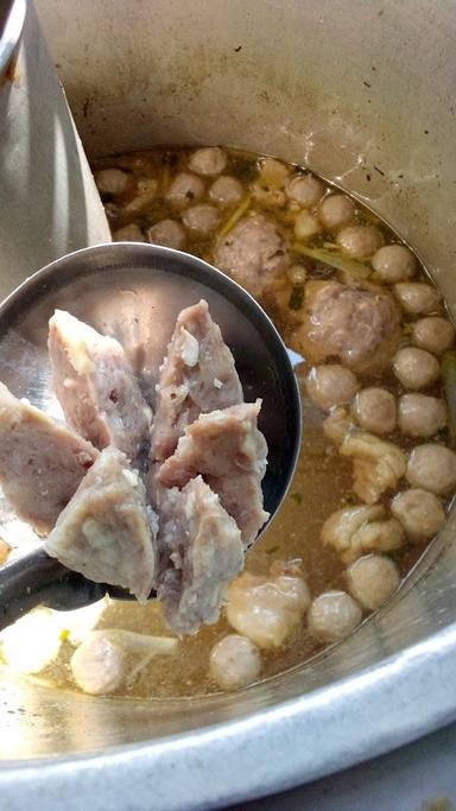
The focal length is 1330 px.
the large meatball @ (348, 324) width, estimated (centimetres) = 6.5
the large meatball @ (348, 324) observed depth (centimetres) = 90.8
